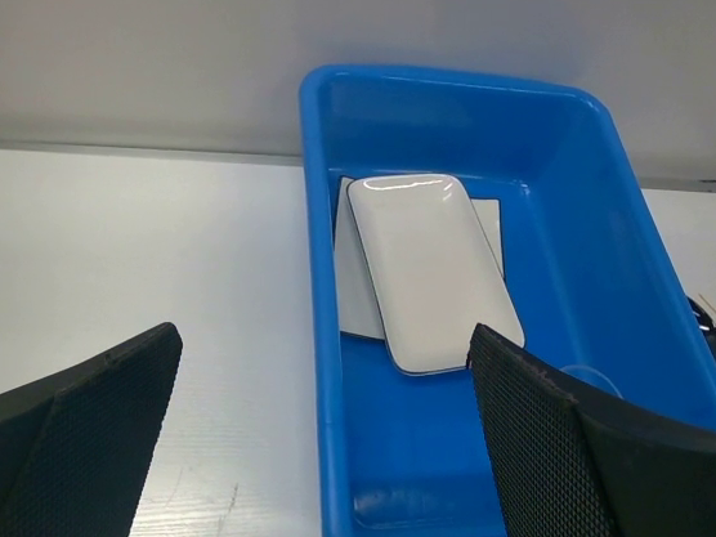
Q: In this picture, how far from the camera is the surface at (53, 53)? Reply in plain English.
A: The estimated depth of the surface at (53, 53) from the camera is 20.4 inches.
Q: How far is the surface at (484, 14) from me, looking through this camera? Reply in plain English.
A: Seen from the camera, the surface at (484, 14) lies at a depth of 21.2 inches.
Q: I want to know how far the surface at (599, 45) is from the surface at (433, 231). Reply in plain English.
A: The Euclidean distance from the surface at (599, 45) to the surface at (433, 231) measures 11.3 inches.
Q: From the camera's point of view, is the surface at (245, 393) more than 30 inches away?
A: no
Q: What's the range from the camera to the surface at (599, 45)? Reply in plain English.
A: The distance between the lens and the surface at (599, 45) is 23.2 inches.
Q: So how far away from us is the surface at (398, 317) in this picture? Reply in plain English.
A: The z-distance from the camera to the surface at (398, 317) is 20.7 inches.
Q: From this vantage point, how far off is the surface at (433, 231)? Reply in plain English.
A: The surface at (433, 231) has a depth from the camera of 23.3 inches.
